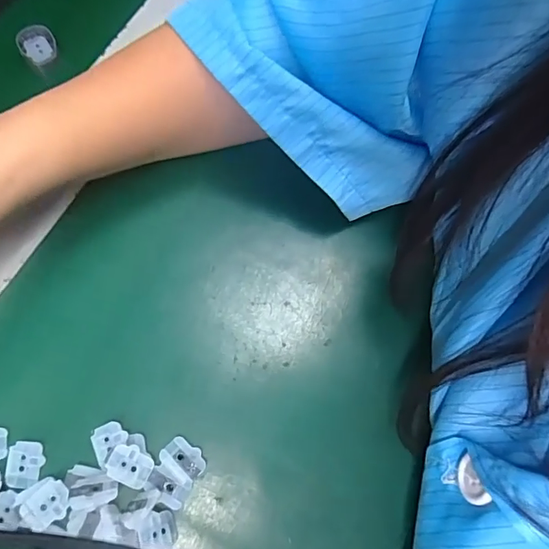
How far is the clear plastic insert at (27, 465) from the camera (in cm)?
22.0
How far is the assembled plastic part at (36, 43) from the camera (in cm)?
31.5
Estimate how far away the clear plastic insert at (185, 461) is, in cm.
22.0
